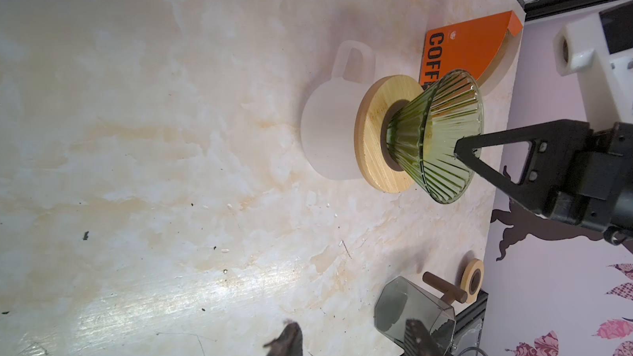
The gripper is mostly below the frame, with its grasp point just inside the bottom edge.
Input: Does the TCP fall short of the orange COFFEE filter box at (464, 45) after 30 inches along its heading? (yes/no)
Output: No
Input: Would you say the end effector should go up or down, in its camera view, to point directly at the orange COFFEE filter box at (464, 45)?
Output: Up
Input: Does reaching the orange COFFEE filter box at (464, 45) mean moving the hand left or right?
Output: Right
